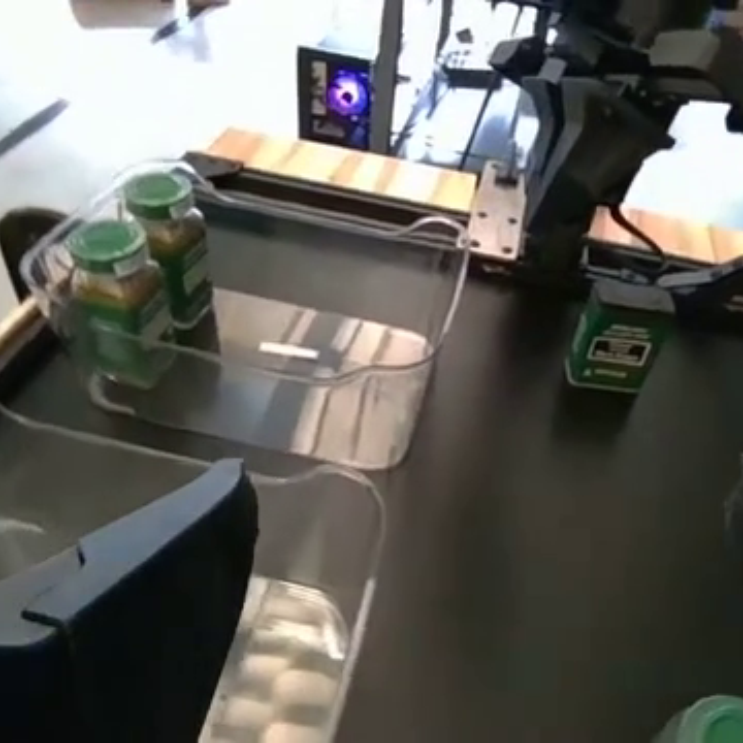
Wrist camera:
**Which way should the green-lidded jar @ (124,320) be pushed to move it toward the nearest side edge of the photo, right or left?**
left

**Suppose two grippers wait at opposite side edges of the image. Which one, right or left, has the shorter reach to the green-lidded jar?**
left

